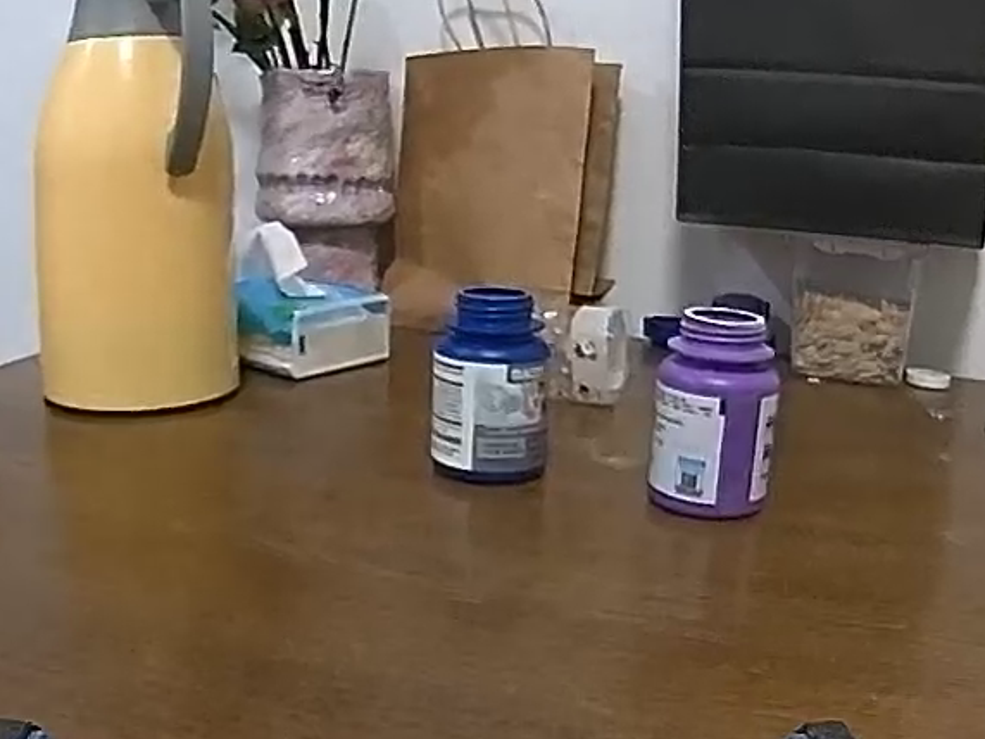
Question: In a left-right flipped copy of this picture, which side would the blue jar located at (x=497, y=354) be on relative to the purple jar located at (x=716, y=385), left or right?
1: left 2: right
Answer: 2

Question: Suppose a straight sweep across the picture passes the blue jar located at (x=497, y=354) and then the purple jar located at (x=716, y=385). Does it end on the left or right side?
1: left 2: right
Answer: 2

